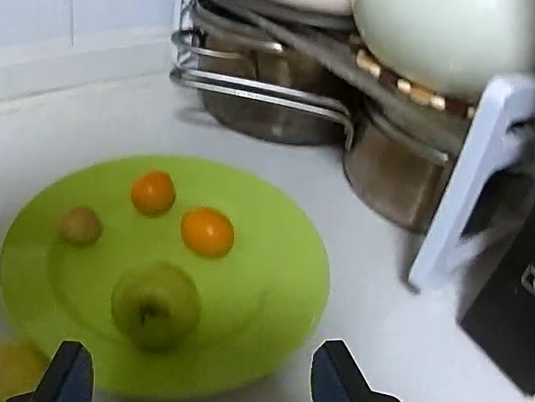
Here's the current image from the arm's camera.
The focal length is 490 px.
(1) Would the claim that the green plate at pixel (x=263, y=294) is larger than the green fruit at pixel (x=153, y=301) be incorrect for the real objects?
Solution: No
(2) Lit by the same flash from equal distance, which of the green fruit at pixel (x=153, y=301) or the green plate at pixel (x=263, y=294) would block more of the light?
Solution: The green plate
(3) Which side of centre, left or right, is the only one the green fruit at pixel (x=153, y=301) is present in?
Solution: Left
